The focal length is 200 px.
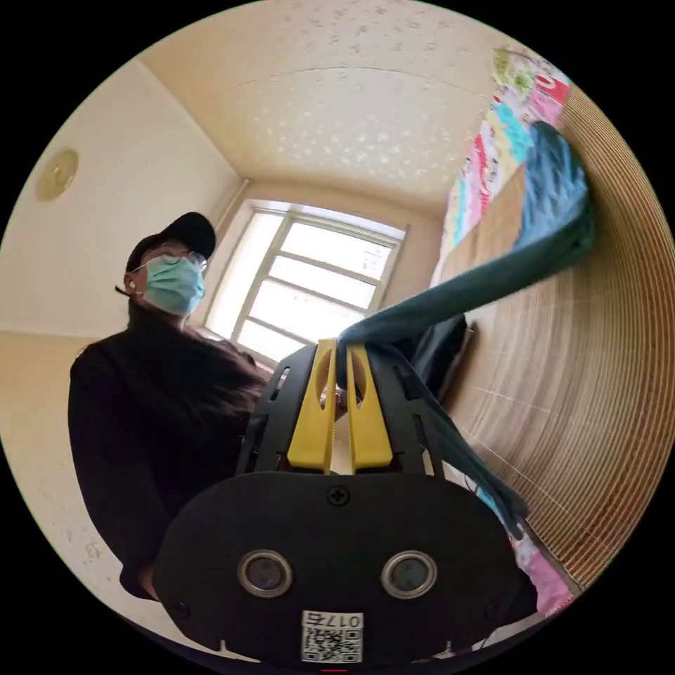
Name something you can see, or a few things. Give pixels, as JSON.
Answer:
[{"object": "quilt", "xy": [506, 127]}, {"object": "mat", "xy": [583, 394]}, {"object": "window", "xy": [309, 282]}]

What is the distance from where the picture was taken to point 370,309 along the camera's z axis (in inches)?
80.39

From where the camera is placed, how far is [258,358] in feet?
6.886

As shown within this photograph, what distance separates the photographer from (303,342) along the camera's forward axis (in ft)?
6.897
